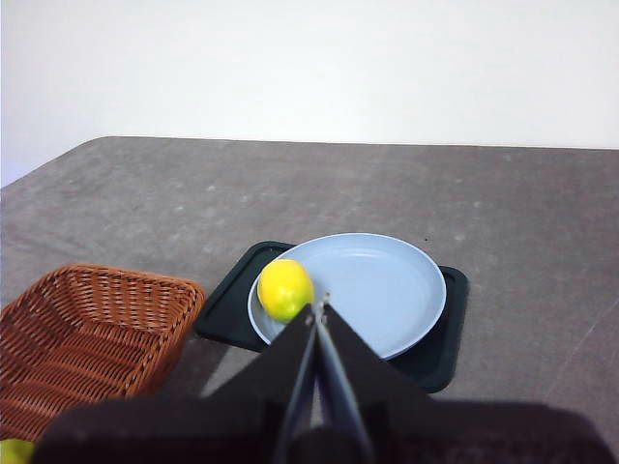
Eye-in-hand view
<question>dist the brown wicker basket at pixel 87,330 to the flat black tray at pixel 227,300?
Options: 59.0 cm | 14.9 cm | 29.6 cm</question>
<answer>14.9 cm</answer>
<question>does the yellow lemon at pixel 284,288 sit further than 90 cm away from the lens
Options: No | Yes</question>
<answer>No</answer>
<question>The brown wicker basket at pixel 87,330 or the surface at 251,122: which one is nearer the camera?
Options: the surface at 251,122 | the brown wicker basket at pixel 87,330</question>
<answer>the brown wicker basket at pixel 87,330</answer>
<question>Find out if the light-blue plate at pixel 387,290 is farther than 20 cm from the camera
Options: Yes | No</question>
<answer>Yes</answer>
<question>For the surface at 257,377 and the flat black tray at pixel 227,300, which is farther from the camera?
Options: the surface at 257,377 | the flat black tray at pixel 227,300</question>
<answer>the flat black tray at pixel 227,300</answer>
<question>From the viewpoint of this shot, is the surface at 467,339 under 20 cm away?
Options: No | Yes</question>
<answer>No</answer>
